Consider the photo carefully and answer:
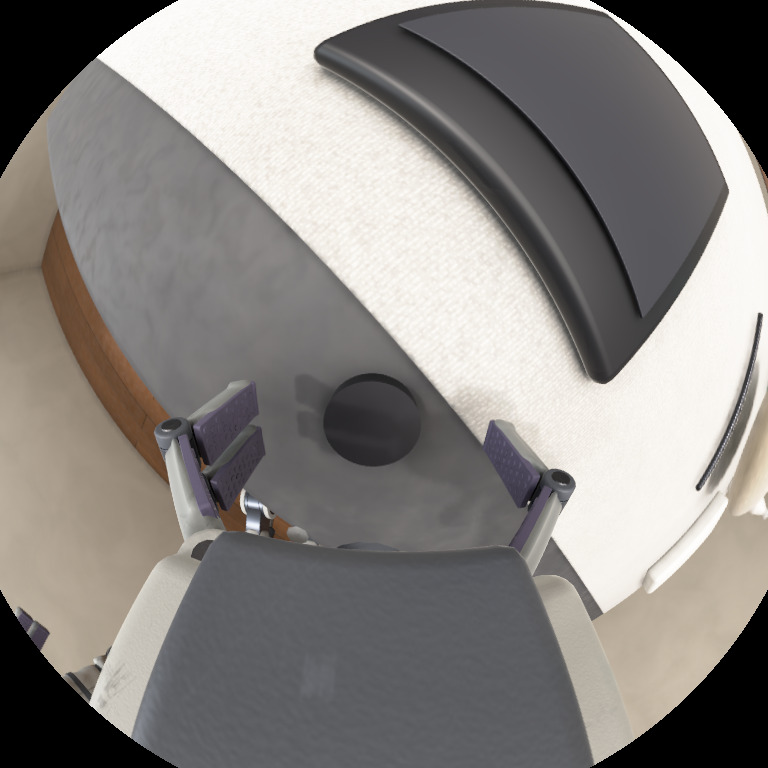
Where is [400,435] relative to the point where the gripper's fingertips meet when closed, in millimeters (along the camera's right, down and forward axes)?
(16, 9, 29)

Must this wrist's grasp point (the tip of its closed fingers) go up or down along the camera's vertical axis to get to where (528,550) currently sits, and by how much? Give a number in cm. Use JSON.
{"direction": "down", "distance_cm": 2.3}

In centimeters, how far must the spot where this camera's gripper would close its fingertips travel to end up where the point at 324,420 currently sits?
4.0

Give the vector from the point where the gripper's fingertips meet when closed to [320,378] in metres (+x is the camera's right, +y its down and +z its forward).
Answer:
(-0.035, -0.026, 0.032)

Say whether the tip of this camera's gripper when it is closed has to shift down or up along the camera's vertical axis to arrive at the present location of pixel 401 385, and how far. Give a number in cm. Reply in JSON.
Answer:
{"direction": "up", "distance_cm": 2.2}

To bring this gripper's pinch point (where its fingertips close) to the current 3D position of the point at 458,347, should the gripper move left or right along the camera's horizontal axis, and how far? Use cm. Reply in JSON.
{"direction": "right", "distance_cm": 4.8}

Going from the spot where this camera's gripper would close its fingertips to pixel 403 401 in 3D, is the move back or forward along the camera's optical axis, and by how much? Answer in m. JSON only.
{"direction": "forward", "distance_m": 0.021}

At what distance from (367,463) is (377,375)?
0.192ft

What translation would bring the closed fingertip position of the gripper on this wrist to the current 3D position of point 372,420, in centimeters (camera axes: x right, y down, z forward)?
(-0.1, -0.1, 2.5)

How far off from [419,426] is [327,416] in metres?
0.056

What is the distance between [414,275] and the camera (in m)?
0.132

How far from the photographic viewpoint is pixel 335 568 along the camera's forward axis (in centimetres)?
1.8

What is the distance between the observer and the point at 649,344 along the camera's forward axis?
0.141m

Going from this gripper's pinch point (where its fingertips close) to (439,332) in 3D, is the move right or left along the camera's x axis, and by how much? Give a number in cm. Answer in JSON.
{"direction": "right", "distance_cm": 3.7}

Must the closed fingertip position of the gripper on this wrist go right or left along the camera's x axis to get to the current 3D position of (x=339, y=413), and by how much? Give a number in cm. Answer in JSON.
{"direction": "left", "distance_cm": 2.1}

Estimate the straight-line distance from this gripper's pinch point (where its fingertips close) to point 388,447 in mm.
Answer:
37

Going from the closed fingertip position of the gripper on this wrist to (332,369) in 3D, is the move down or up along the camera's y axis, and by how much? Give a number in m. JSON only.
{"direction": "up", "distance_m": 0.032}

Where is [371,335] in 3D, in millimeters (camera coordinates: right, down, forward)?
(-7, -29, 153)

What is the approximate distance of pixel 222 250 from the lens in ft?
0.434

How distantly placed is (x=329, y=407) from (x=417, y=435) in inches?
2.22
